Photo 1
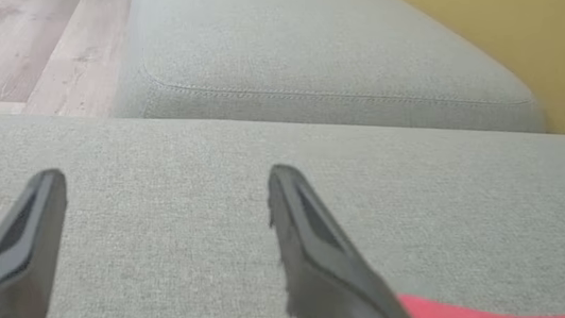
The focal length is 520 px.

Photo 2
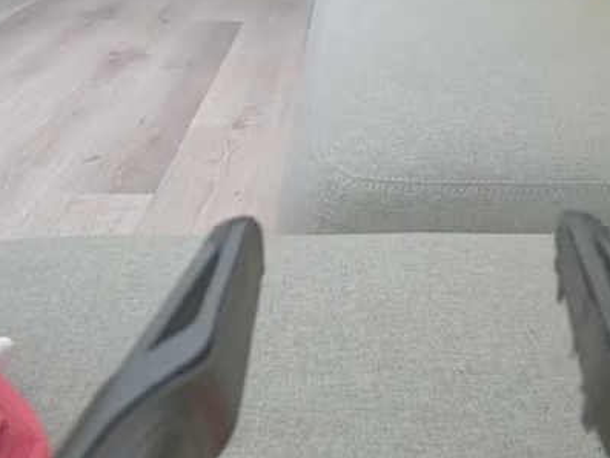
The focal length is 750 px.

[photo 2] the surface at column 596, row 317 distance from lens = 8 cm
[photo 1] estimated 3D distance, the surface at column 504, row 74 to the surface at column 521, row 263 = 53 cm
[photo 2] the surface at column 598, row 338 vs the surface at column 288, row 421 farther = The surface at column 288, row 421
